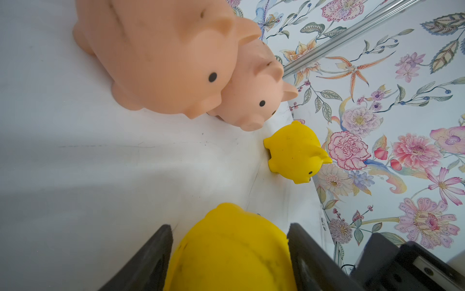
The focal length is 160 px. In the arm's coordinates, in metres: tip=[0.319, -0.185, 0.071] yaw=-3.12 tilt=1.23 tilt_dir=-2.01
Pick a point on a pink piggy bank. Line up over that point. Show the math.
Pink piggy bank: at (255, 90)
Where the gripper would land: (165, 237)
Gap right in the image: about 0.034 m
Gap up in the image: about 0.134 m
Image right, in the arm's axes = (cos(yaw), sin(yaw)) = (cos(-3.12), sin(-3.12)) = (-1.000, -0.022)
Image up, in the arm's axes = (-sin(yaw), cos(yaw)) = (0.022, -1.000)
Move = gap right * image right + gap up * image up = 0.034 * (-1.000, -0.022) + 0.134 * (0.022, -1.000) = (-0.031, -0.135) m
Goal = tip + move = (0.319, -0.185) + (-0.031, -0.135) = (0.288, -0.320) m
Length of the move = sqrt((-0.031)^2 + (-0.135)^2) = 0.139 m
Already lined up (within 0.02 m)? 0.139 >= 0.02, so no
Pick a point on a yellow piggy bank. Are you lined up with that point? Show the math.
Yellow piggy bank: at (299, 157)
Where the gripper would land: (165, 237)
Gap right in the image: about 0.210 m
Gap up in the image: about 0.127 m
Image right, in the arm's axes = (cos(yaw), sin(yaw)) = (cos(-3.12), sin(-3.12)) = (-1.000, -0.022)
Image up, in the arm's axes = (-sin(yaw), cos(yaw)) = (0.022, -1.000)
Move = gap right * image right + gap up * image up = 0.210 * (-1.000, -0.022) + 0.127 * (0.022, -1.000) = (-0.207, -0.132) m
Goal = tip + move = (0.319, -0.185) + (-0.207, -0.132) = (0.112, -0.317) m
Length of the move = sqrt((-0.207)^2 + (-0.132)^2) = 0.246 m
Lined up (within 0.02 m)? 0.246 >= 0.02, so no
